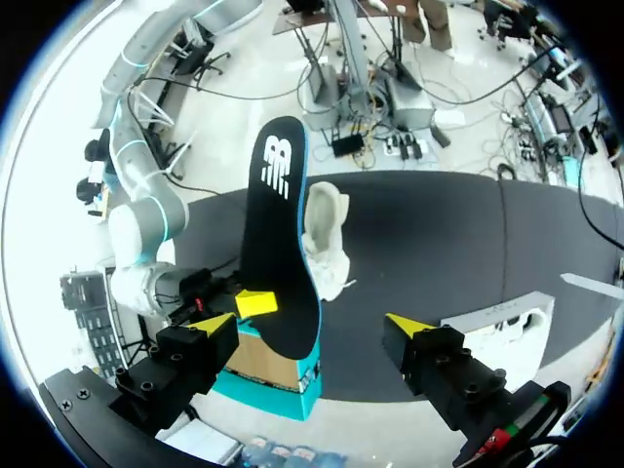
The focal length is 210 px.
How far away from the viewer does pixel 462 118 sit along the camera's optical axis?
1003mm

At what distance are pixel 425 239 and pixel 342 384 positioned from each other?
1.629 ft

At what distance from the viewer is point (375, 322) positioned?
0.50m

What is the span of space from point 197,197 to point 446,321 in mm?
2072

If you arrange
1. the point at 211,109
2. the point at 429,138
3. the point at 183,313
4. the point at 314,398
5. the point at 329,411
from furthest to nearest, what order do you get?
the point at 211,109 → the point at 329,411 → the point at 429,138 → the point at 314,398 → the point at 183,313

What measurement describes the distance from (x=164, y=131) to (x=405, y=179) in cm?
322.2

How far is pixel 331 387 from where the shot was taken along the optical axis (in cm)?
53.4

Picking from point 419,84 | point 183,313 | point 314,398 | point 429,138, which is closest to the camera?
point 183,313

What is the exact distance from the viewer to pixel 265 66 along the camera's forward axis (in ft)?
5.18

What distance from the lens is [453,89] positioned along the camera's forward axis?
100.1 cm

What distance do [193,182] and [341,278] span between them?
1.92 m

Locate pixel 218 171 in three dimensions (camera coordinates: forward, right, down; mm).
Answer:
(1661, -851, -620)

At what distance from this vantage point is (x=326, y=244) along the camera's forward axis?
17.45 inches

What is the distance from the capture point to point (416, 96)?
836 mm

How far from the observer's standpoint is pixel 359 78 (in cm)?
79.7

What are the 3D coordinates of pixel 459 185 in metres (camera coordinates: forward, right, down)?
(0.436, 0.394, -0.144)

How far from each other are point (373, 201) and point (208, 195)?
5.426ft

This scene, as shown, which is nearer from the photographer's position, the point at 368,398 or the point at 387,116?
the point at 368,398

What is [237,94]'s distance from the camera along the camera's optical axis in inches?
65.62

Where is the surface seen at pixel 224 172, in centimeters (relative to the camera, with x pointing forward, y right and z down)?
(163.6, -77.6, -59.5)

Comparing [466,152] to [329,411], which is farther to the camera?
[329,411]

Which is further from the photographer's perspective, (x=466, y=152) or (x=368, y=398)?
(x=466, y=152)

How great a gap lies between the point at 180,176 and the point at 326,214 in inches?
82.47
